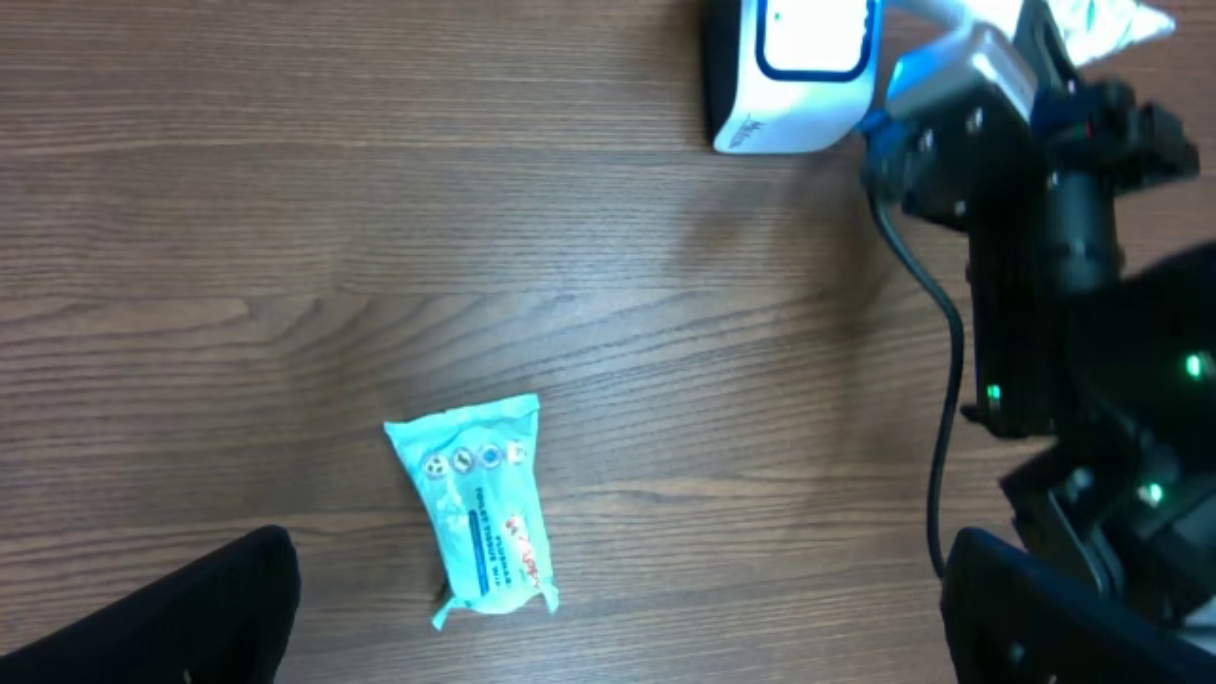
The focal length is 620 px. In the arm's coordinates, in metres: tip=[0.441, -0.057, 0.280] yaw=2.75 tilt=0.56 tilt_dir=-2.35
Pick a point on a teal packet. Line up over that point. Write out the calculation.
Teal packet: pixel (466, 447)
Where the gripper would land: (503, 428)
Error right in the picture: about -0.021 m
Error up in the picture: about -0.010 m
Picture right, in the arm's axes = (cos(yaw), sin(yaw)) = (cos(2.75), sin(2.75)) = (-0.924, 0.382)
Picture up, in the arm's axes = (-sin(yaw), cos(yaw)) = (-0.382, -0.924)
Move = error right * picture right + error up * picture up = -0.021 * (-0.924, 0.382) + (-0.010) * (-0.382, -0.924) = (0.023, 0.001) m
Target = tip + move = (0.441, -0.057) + (0.023, 0.001) = (0.464, -0.056) m
Length of the move = sqrt(0.023^2 + 0.001^2) = 0.023 m
Lined up already (within 0.02 m)? 0.023 >= 0.02, so no
